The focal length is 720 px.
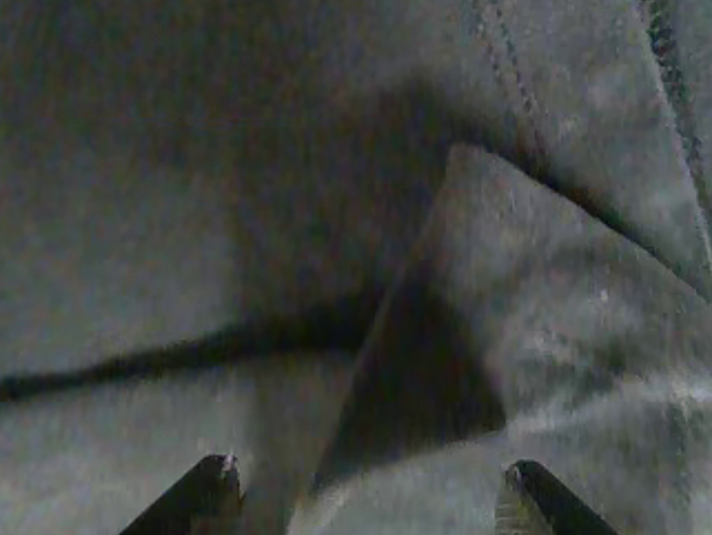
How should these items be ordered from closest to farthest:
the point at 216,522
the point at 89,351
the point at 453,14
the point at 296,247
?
the point at 216,522 → the point at 453,14 → the point at 296,247 → the point at 89,351

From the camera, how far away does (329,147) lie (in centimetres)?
13.4

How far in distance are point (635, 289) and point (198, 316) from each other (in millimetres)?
89

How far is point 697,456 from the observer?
0.131 meters

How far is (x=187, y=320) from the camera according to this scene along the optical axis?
15.8 cm

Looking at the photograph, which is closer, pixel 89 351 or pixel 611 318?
pixel 611 318

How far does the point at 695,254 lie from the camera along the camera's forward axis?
12.1 centimetres

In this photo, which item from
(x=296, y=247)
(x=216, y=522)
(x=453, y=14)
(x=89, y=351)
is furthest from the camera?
(x=89, y=351)

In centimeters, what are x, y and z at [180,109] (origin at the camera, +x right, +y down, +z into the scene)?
(-3.4, -3.1, 14.0)

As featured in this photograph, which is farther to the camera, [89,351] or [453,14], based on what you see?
[89,351]

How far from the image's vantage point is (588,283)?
126 millimetres

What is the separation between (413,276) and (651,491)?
60 mm

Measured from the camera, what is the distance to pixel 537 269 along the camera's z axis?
5.04 inches

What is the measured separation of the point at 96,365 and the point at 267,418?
1.71 inches

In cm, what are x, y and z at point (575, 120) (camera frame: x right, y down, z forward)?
(3.7, -2.5, 11.9)

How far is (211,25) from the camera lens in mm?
132

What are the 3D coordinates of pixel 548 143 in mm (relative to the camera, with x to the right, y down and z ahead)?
(33, -21, 121)

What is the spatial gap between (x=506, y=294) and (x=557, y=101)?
3.6 cm

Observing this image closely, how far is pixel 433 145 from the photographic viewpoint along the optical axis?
12.8cm

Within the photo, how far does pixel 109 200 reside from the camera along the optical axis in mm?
152

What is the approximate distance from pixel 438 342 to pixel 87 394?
0.087m

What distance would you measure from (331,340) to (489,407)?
34 mm
